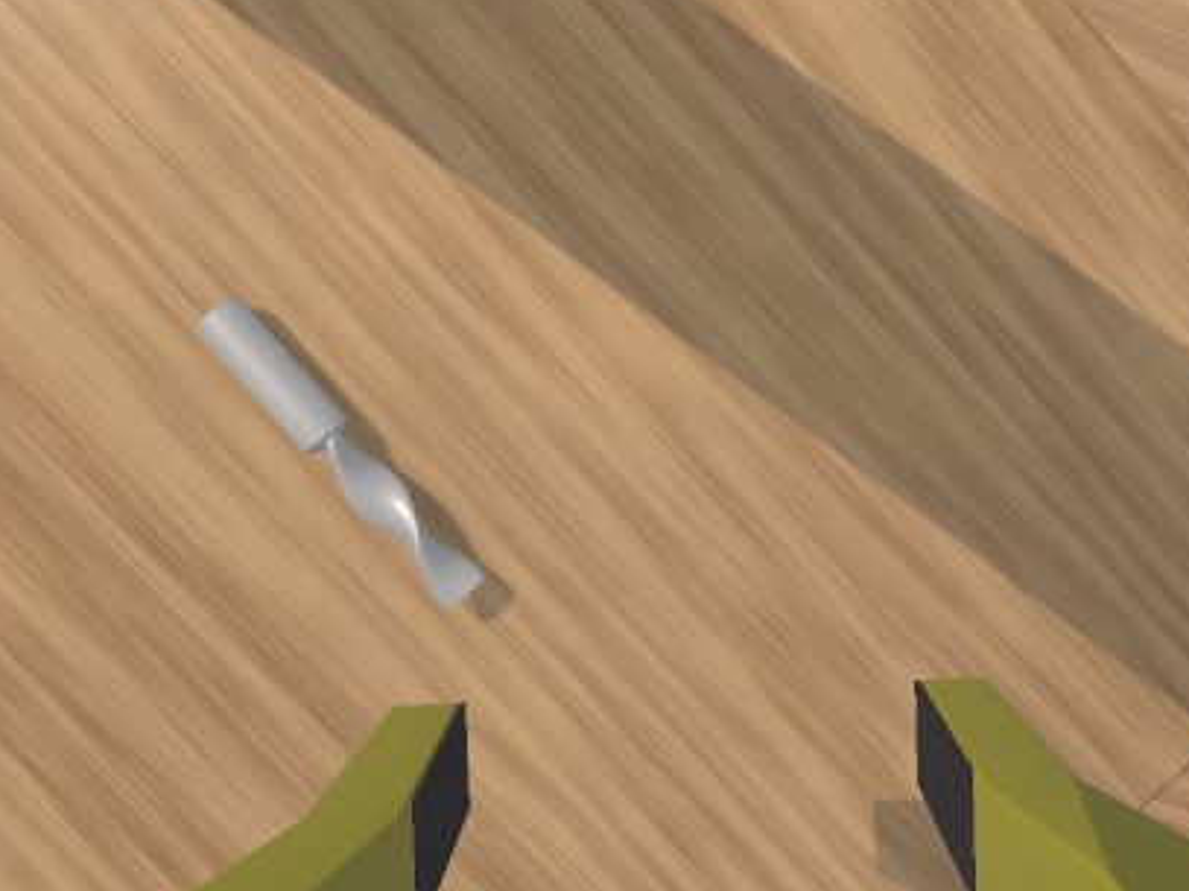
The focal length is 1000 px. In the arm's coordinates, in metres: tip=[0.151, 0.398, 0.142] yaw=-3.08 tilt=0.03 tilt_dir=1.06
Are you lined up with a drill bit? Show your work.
Drill bit: at (325, 430)
Going straight down, the gripper lands at: (694, 562)
Gap right in the image ~ -0.075 m
Gap up in the image ~ 0.034 m
Image right, in the arm's axes = (cos(yaw), sin(yaw)) = (cos(-3.08), sin(-3.08)) = (-0.998, -0.062)
Image up, in the arm's axes = (-sin(yaw), cos(yaw)) = (0.062, -0.998)
Move = gap right * image right + gap up * image up = -0.075 * (-0.998, -0.062) + 0.034 * (0.062, -0.998) = (0.077, -0.029) m
Target = tip + move = (0.151, 0.398) + (0.077, -0.029) = (0.228, 0.369) m
Distance to move = sqrt(0.077**2 + (-0.029)**2) = 0.082 m
Lined up (within 0.02 m)? 0.082 >= 0.02, so no
